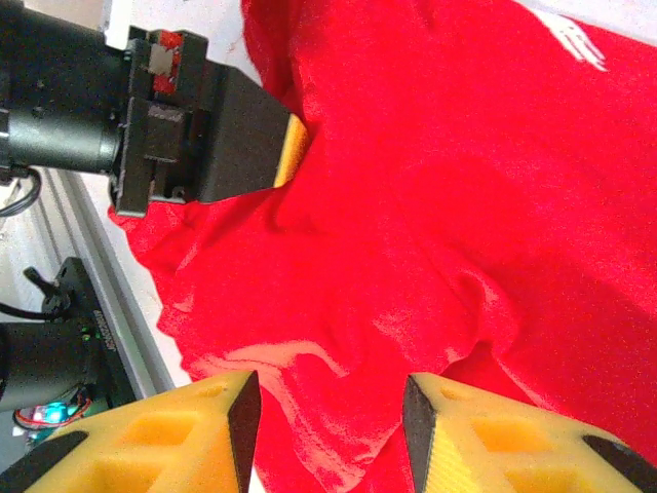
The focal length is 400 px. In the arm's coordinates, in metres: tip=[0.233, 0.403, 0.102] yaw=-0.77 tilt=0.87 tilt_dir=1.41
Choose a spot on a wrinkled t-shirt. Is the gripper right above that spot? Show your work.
Wrinkled t-shirt: at (441, 205)
Spot straight below the gripper: (434, 370)
Offset right in the image ≈ 0.005 m
Offset up in the image ≈ 0.064 m
Image right, in the arm's axes = (cos(yaw), sin(yaw)) = (cos(-0.77), sin(-0.77)) = (0.718, -0.696)
Image up, in the arm's axes = (-sin(yaw), cos(yaw)) = (0.696, 0.718)
Move = offset right × image right + offset up × image up = 0.005 × (0.718, -0.696) + 0.064 × (0.696, 0.718) = (0.048, 0.042) m
Goal = tip + move = (0.233, 0.403) + (0.048, 0.042) = (0.281, 0.445) m
Distance to move = √(0.048² + 0.042²) = 0.064 m
Lined up (within 0.02 m)? 0.064 ≥ 0.02, so no
